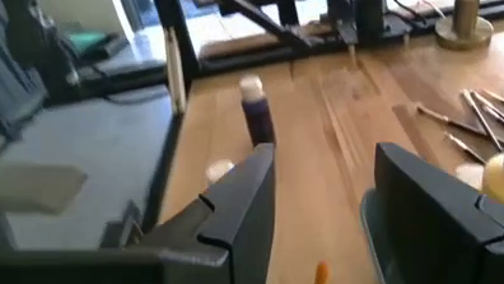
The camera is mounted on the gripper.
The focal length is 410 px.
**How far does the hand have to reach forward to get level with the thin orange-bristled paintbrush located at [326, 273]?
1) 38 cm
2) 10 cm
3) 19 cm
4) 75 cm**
3)

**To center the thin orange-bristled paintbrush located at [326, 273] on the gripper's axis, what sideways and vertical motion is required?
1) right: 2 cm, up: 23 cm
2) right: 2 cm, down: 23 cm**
2)

